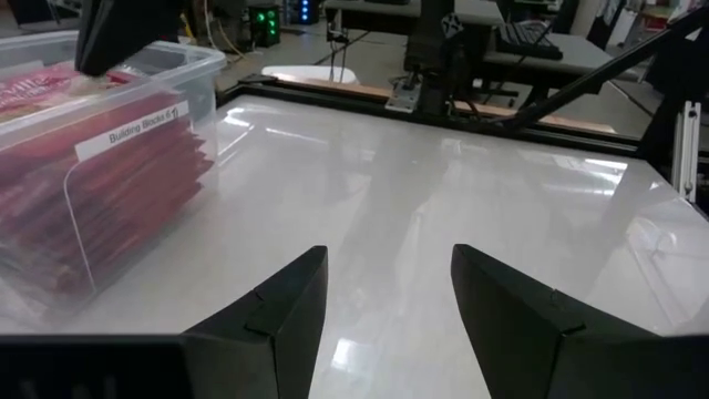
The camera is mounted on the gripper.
To aim the arm at the basket at x=133, y=122, jog it eighteen centimetres left and two centimetres up.
Projected onto the approach axis, the distance from the fingertips to the basket at x=133, y=122 comes to seventeen centimetres.
